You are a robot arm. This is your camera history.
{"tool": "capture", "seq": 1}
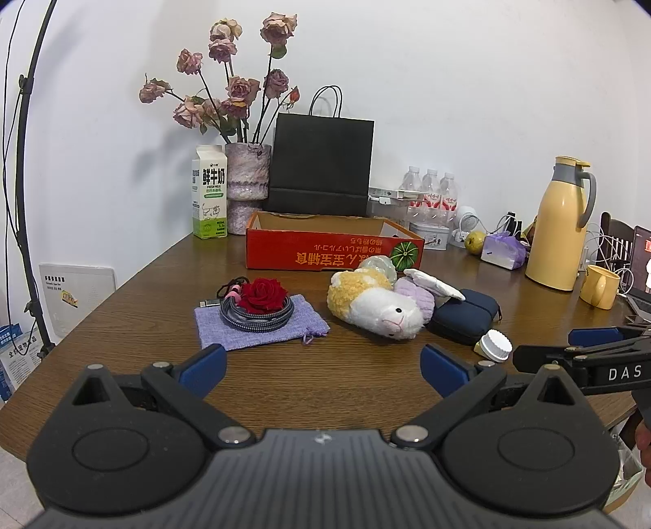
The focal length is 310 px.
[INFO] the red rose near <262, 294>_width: 0.056 m
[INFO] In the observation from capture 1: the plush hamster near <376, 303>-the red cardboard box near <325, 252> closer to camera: The plush hamster
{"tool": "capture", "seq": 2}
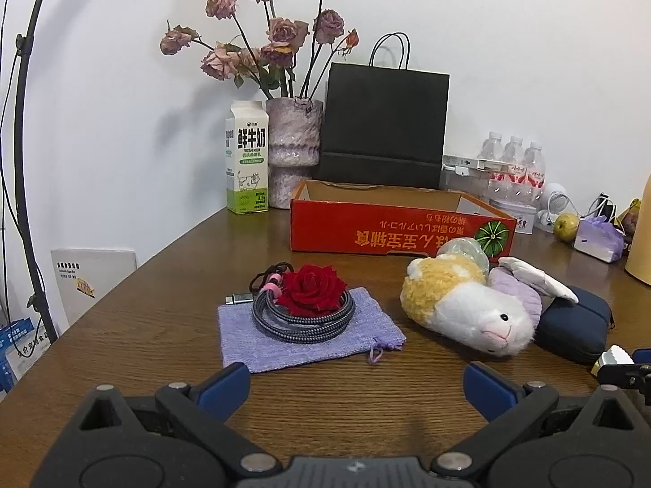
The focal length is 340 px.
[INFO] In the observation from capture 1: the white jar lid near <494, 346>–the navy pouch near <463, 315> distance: 0.065 m
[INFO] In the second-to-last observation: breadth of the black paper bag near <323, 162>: 0.252 m
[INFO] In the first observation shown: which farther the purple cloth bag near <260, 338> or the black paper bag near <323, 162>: The black paper bag
